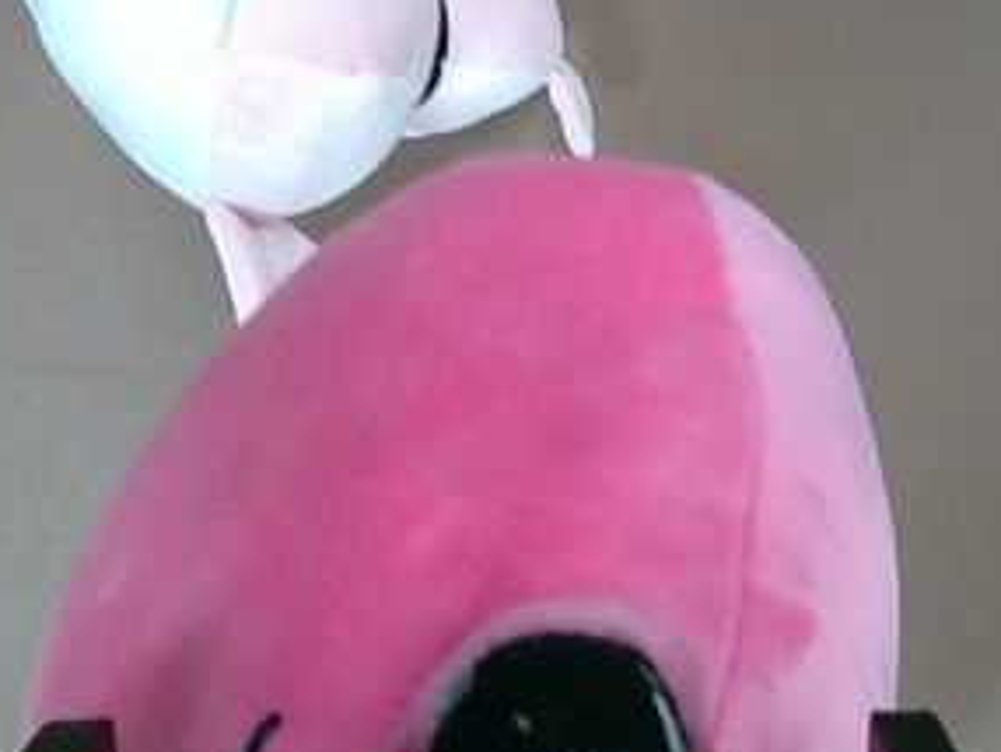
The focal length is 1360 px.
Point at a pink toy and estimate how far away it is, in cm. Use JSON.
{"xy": [477, 620], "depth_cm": 14.2}
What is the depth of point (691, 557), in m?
0.149
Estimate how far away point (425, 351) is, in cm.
16.6
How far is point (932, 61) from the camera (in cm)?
50.3
